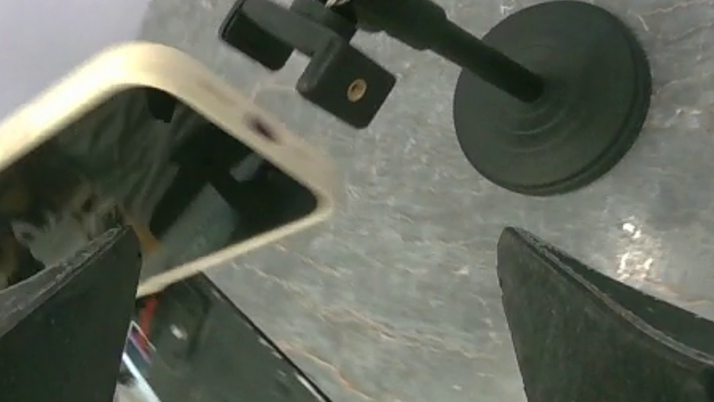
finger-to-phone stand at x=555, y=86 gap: 9 inches.
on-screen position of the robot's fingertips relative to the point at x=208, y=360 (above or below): Above.
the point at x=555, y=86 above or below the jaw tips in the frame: Above.
